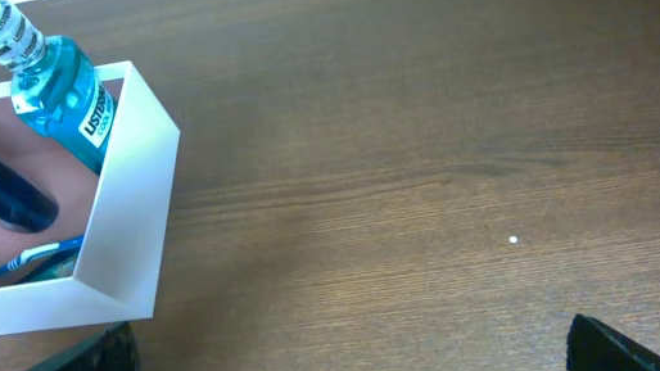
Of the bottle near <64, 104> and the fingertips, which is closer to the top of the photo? the bottle near <64, 104>
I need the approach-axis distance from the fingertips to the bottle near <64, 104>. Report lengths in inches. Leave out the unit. 8.5
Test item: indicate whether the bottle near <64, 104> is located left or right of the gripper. left
